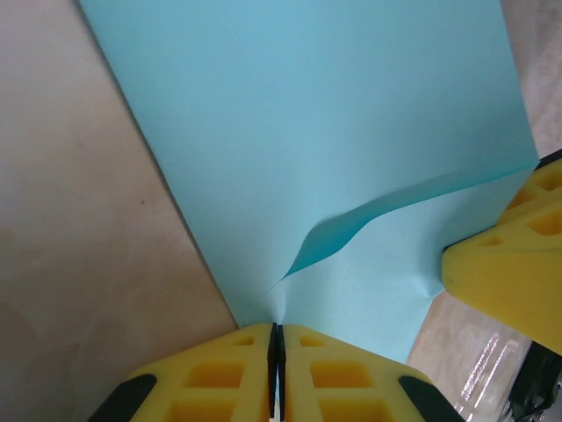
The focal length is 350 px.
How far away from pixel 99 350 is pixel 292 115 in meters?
0.066

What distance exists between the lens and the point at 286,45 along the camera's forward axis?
80mm

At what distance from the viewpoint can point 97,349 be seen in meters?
0.067

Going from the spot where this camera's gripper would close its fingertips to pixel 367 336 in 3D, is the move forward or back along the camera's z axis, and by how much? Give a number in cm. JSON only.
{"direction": "forward", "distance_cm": 2.4}

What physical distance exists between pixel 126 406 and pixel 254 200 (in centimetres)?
4.8

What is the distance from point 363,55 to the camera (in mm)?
95

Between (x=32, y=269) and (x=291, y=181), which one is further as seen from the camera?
(x=291, y=181)

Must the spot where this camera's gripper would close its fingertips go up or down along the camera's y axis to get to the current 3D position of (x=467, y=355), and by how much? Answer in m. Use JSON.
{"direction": "down", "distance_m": 0.046}

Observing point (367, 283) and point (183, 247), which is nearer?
point (183, 247)

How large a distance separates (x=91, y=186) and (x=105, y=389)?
41 mm

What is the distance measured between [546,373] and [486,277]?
28.8 cm

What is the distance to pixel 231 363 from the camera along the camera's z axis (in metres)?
0.071

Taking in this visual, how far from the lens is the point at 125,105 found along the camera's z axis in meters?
0.063

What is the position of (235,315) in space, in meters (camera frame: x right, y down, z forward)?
(-0.010, 0.025, 0.086)

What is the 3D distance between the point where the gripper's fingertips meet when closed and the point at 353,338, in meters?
0.032

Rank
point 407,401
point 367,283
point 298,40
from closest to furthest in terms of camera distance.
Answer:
point 407,401 < point 298,40 < point 367,283

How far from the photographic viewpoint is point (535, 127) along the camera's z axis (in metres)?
0.198

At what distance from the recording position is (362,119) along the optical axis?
99 millimetres

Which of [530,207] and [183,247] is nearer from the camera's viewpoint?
[183,247]

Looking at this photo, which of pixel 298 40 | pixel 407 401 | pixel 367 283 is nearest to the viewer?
pixel 407 401

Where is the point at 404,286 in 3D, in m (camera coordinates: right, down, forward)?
(0.045, 0.025, 0.119)

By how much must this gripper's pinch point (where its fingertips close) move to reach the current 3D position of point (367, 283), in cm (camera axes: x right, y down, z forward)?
(2.9, -1.2, 1.6)

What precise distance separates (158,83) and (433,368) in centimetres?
17.4

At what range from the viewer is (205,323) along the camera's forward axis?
82 mm

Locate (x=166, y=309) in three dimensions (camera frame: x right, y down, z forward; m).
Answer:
(-0.024, 0.021, 0.075)

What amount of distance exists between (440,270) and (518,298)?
2.9 cm

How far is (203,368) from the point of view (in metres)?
0.071
